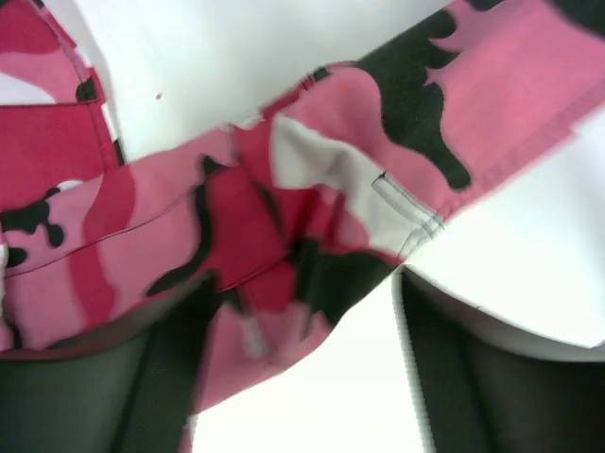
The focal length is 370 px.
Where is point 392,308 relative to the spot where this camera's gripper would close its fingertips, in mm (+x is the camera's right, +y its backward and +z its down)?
(66, -131, 42)

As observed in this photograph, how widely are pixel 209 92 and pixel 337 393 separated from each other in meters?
0.23

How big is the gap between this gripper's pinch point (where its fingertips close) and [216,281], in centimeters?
3.6

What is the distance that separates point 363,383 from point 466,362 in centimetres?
21.1

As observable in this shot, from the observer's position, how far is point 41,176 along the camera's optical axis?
22.9 cm

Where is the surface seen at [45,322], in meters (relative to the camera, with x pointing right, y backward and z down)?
(-0.155, -0.217, 0.056)

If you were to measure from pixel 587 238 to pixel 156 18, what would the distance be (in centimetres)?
37.9

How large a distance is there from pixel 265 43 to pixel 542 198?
253mm

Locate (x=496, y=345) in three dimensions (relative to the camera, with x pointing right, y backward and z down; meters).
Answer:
(0.037, -0.072, 0.023)

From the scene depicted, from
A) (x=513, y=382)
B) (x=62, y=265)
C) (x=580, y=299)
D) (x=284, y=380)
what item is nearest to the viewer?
(x=513, y=382)

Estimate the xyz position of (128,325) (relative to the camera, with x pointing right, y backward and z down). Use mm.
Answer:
(-43, -88, 23)

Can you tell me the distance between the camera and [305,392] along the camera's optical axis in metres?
0.27

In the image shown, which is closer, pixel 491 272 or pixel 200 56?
pixel 200 56

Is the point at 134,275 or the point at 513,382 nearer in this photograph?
the point at 513,382

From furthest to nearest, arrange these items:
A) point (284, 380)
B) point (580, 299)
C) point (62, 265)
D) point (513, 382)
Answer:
point (580, 299) > point (284, 380) > point (62, 265) > point (513, 382)

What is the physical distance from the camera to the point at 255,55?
0.846 feet

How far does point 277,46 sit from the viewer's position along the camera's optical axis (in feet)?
0.85

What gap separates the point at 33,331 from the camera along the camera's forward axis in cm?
21.5

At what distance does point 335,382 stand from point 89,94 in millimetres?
257

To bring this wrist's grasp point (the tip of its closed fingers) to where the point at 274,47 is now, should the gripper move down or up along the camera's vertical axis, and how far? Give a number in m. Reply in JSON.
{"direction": "up", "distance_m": 0.146}

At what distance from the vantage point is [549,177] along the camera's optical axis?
307 mm

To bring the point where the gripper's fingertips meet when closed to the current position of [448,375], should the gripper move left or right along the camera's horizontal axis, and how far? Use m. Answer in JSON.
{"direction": "right", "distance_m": 0.038}

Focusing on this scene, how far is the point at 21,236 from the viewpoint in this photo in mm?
223

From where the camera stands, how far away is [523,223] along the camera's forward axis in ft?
0.99

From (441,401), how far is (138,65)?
258 mm

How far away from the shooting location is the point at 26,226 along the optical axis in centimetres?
22.5

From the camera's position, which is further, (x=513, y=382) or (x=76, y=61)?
(x=76, y=61)
